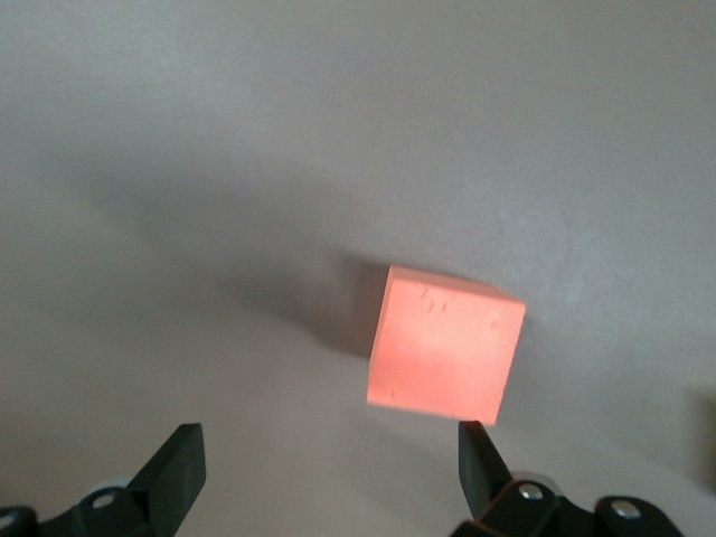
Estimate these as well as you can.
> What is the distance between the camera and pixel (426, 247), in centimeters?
25.1 cm
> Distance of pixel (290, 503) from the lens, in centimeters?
27.4 cm
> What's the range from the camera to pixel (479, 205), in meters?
0.247 m
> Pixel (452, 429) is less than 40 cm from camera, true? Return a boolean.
True
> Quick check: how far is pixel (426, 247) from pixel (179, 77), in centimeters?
17.1 cm
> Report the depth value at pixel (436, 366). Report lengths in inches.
7.9 in
